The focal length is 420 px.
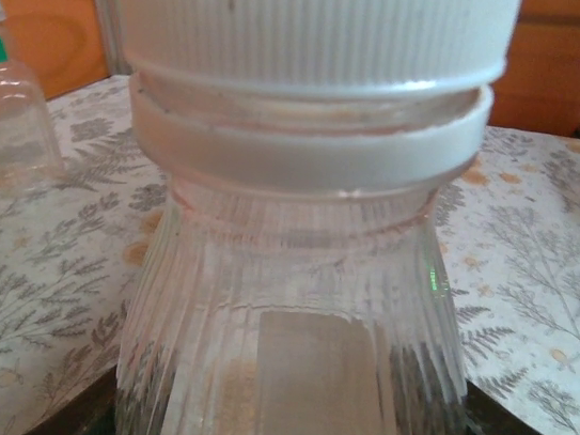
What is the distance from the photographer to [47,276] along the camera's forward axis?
28.6cm

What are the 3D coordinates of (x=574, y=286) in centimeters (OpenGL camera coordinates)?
(20.3, -5.0, -30.2)

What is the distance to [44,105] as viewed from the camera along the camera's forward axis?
356mm

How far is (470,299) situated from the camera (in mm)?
287

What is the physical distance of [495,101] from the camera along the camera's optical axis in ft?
1.930

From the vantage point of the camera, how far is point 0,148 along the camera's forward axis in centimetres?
34.3

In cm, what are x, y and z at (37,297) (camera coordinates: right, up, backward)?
(-16.8, -5.3, -26.8)

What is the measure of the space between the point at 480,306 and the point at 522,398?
67mm

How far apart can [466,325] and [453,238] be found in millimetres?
95

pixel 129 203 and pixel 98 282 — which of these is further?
pixel 129 203

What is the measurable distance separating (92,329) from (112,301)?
0.080 ft

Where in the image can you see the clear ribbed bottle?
(288,373)

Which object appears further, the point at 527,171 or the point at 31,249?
the point at 527,171

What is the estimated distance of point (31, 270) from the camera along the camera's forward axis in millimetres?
289

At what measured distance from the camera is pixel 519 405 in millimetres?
222

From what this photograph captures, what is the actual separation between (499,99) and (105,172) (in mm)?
520

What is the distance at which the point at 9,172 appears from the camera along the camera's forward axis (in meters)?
0.356

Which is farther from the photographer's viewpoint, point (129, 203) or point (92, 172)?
point (92, 172)
